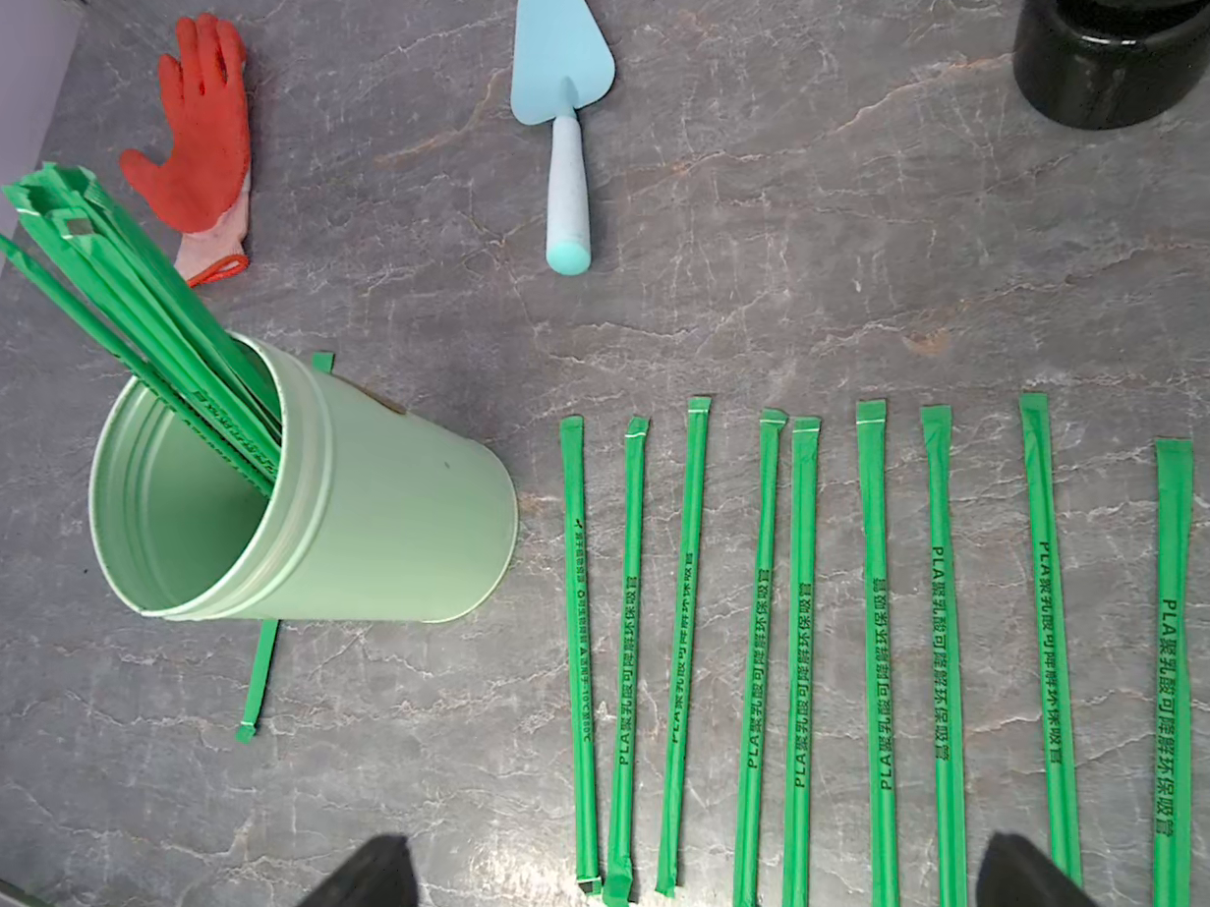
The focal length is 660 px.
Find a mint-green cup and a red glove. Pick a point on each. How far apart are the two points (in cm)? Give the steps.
Mint-green cup: at (379, 534), depth ≈ 29.9 cm
Red glove: at (189, 186), depth ≈ 51.4 cm
Difference in the image plane ≈ 34.8 cm
Depth difference = 51.4 - 29.9 = 21.5 cm
Total distance = sqrt(difference in the image plane^2 + depth difference^2) = sqrt(34.8^2 + 21.5^2) = 40.9 cm
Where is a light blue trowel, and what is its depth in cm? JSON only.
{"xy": [562, 71], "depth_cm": 42.3}
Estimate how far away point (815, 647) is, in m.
0.326
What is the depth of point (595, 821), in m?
0.340
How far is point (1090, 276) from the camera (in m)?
0.319
